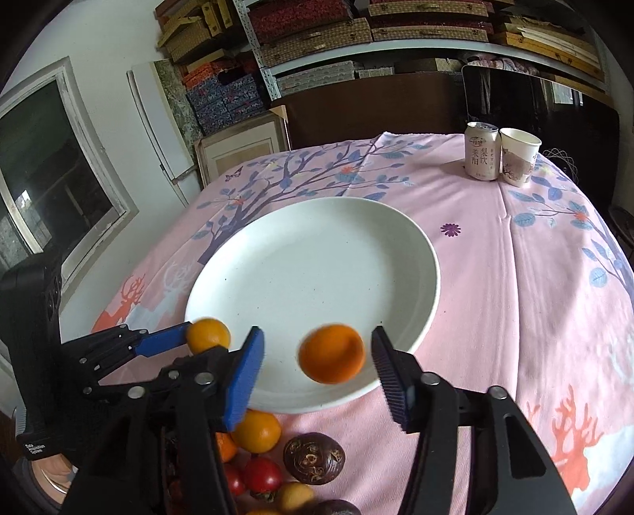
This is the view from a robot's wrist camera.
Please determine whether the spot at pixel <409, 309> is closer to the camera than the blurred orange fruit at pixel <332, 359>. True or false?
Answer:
false
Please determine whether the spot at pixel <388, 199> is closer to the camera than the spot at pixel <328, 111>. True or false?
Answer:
true
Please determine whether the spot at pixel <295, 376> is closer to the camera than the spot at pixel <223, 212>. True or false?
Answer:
true
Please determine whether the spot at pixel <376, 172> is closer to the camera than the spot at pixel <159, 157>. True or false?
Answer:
true
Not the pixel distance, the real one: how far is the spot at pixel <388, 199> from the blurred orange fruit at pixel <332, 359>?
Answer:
29.2 centimetres
